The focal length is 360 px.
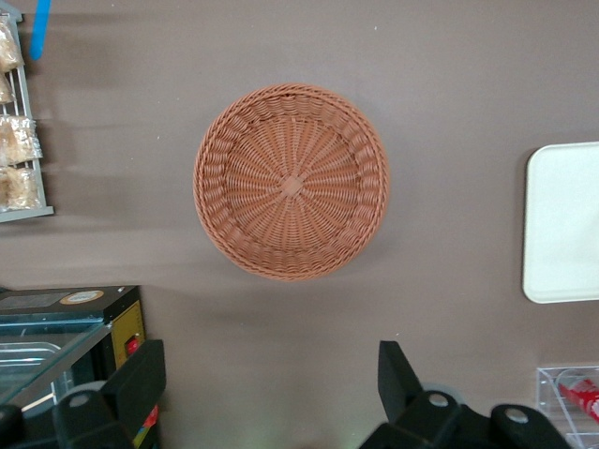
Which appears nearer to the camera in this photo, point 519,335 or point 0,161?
point 0,161

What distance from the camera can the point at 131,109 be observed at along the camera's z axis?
587 millimetres

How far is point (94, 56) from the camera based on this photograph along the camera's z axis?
57.6 centimetres

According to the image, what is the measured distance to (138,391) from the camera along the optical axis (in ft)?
0.41

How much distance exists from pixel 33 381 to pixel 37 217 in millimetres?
341

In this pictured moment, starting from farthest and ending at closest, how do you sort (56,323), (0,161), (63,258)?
(63,258)
(0,161)
(56,323)

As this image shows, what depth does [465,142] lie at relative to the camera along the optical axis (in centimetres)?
58.6

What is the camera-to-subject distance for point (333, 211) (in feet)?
1.95

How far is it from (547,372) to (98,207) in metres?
0.84

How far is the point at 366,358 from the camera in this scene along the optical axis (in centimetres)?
65.0

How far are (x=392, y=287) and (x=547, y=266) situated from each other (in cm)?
26.7

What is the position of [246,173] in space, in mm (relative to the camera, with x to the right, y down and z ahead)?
(-86, -81, 588)

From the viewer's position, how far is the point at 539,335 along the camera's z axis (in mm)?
637

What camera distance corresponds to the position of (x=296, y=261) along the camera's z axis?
58.9 cm

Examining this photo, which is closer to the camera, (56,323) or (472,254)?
(56,323)

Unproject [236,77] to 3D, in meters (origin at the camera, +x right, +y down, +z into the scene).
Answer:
(-0.099, -0.232, 0.576)

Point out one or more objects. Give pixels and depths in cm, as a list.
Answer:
- tray (562, 226): 60.3 cm
- basket (291, 181): 58.7 cm

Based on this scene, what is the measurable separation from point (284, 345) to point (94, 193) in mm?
418
